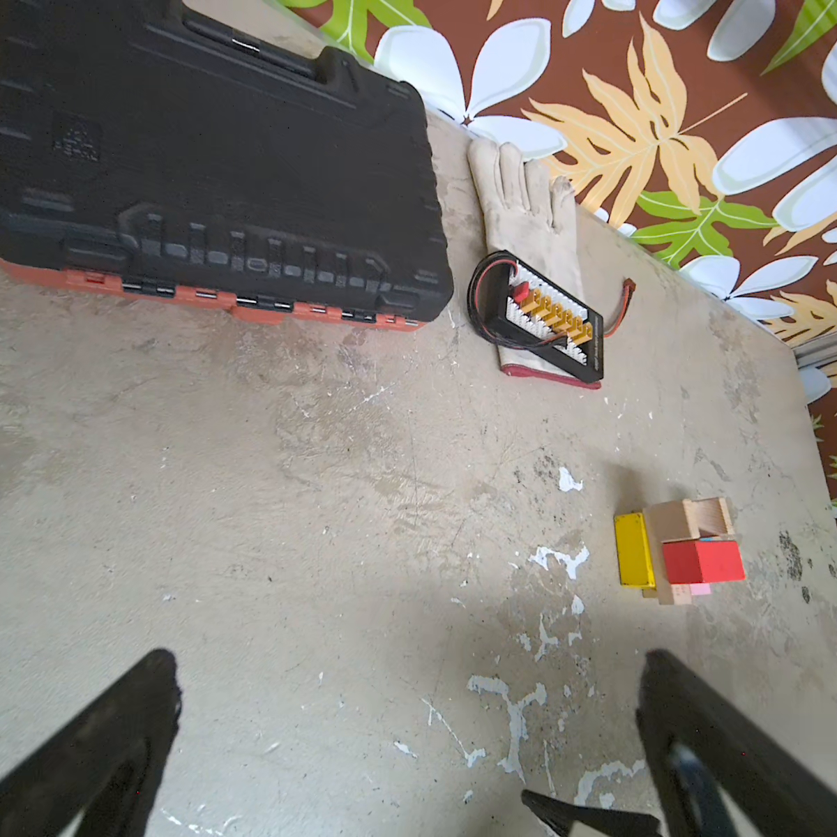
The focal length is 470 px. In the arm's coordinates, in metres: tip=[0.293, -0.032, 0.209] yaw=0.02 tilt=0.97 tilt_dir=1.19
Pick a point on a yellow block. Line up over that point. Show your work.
Yellow block: at (632, 547)
Where the gripper would land: (221, 647)
Offset right in the picture ≈ 0.332 m
Offset up in the picture ≈ 0.065 m
Picture right, in the arm's axes = (cos(yaw), sin(yaw)) = (cos(0.02), sin(0.02)) = (1.000, 0.020)
Picture up, in the arm's axes = (-sin(yaw), cos(yaw)) = (-0.020, 1.000)
Move = offset right * picture right + offset up * picture up = 0.332 * (1.000, 0.020) + 0.065 * (-0.020, 1.000) = (0.331, 0.072) m
Goal = tip + move = (0.293, -0.032) + (0.331, 0.072) = (0.624, 0.040) m
Distance to move = sqrt(0.331^2 + 0.072^2) = 0.339 m
Lined up before moving (within 0.02 m)? 0.339 >= 0.02, so no
